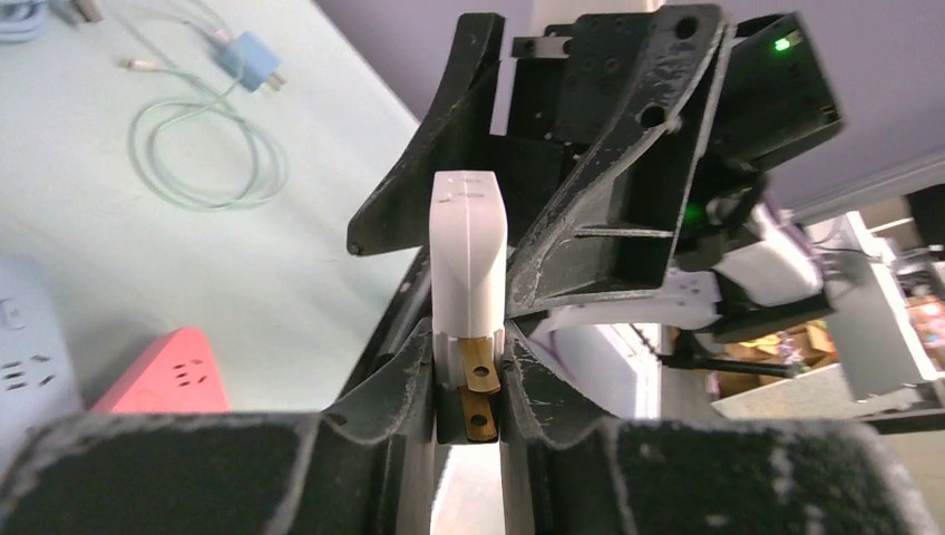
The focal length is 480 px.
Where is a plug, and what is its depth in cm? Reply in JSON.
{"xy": [244, 56], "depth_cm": 47.4}
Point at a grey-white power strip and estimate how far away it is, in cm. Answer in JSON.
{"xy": [40, 398], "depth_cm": 27.9}
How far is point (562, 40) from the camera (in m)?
0.205
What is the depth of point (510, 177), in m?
0.220
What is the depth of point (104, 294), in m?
0.343
